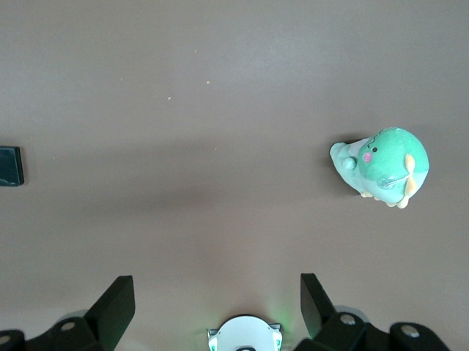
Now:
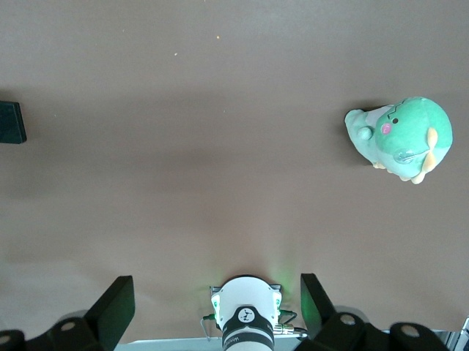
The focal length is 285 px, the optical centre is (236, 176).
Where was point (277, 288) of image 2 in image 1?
[277, 327]
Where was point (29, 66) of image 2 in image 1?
[32, 113]
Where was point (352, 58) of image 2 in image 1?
[331, 97]
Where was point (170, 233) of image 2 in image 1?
[165, 272]
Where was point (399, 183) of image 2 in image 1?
[387, 211]
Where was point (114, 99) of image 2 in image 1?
[111, 141]
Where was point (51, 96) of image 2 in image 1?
[51, 140]
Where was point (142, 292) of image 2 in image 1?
[135, 339]
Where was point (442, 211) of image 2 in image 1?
[433, 238]
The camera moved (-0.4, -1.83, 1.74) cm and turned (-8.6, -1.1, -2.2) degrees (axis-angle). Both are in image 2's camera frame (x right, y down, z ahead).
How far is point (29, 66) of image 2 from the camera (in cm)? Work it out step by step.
Same point in image 1: (32, 113)
Lens distortion: small
Without the rotation = (32, 113) rotated by (8.6, 1.1, 2.2) degrees = (34, 59)
Parallax in y = 59 - 66 = -7 px, too small to triangulate
Estimated depth ≈ 52.7 cm
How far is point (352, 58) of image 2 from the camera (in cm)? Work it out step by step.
Same point in image 1: (331, 97)
Lens distortion: small
Without the rotation = (331, 97) rotated by (8.6, 1.1, 2.2) degrees = (347, 52)
Parallax in y = 52 - 58 = -6 px, too small to triangulate
Estimated depth ≈ 51.8 cm
